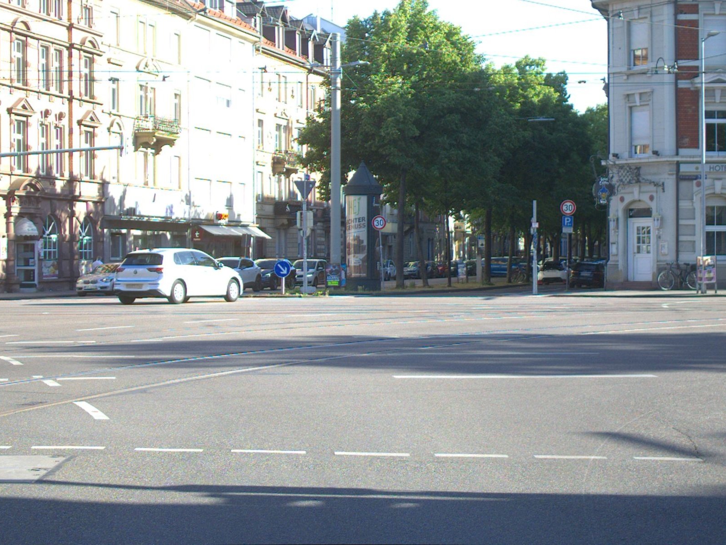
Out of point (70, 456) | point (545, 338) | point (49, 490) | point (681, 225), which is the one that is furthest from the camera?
point (681, 225)

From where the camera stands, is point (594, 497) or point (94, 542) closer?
point (94, 542)

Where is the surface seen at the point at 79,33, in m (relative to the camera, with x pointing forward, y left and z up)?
(72.88, 13.34, 11.14)

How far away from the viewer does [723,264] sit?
2077 inches

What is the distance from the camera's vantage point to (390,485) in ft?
31.7

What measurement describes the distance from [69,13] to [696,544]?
6691 cm

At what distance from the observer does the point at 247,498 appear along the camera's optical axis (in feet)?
29.9

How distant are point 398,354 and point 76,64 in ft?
183

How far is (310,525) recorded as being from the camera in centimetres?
830

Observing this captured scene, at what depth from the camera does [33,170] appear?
225ft

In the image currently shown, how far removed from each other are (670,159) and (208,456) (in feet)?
161

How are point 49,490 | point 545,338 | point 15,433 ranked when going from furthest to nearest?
point 545,338, point 15,433, point 49,490

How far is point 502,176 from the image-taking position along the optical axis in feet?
245

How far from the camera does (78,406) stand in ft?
44.5

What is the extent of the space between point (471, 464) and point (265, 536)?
2914 mm

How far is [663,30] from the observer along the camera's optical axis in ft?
192

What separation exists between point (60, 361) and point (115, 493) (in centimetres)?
994

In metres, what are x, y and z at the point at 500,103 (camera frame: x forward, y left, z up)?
(69.55, -6.15, 7.49)

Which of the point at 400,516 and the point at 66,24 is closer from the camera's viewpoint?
the point at 400,516

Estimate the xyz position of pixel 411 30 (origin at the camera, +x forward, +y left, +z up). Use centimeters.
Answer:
(6822, -214, 1053)

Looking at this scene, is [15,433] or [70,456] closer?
[70,456]

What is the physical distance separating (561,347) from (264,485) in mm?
12748

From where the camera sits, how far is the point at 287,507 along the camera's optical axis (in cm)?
876
